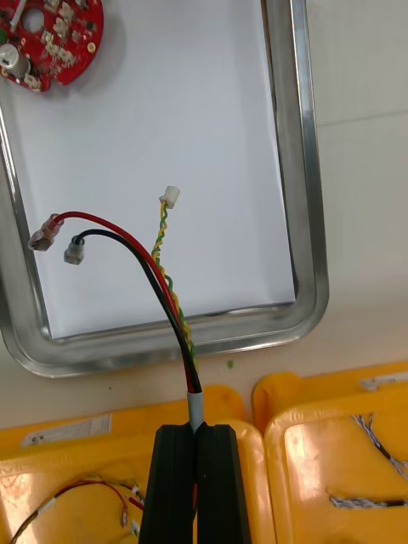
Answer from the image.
By my estimate, the spot at (257, 482) is 25cm from the camera.
The camera is separated from the spot at (341, 188) by 28cm.
The spot at (285, 530) sits 26cm from the camera.
